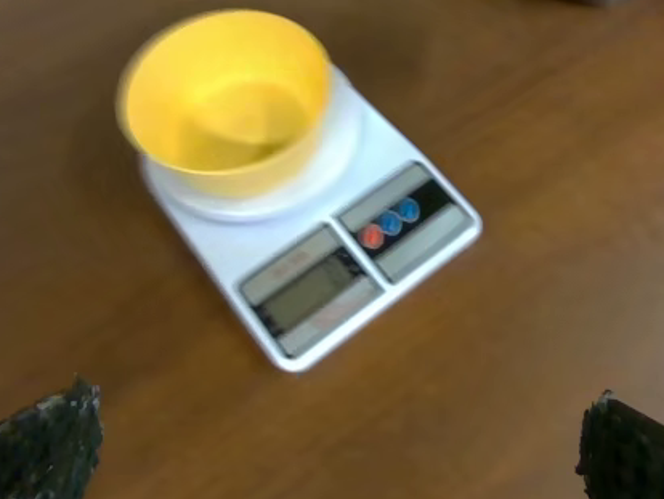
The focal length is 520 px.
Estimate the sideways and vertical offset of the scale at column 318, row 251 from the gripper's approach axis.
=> 18 millimetres to the left and 74 millimetres down.
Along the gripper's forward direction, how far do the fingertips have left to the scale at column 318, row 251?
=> 210 millimetres.
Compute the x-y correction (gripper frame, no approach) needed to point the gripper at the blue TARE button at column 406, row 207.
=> 37 millimetres to the right and 55 millimetres down.
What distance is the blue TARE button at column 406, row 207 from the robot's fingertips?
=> 242 millimetres.
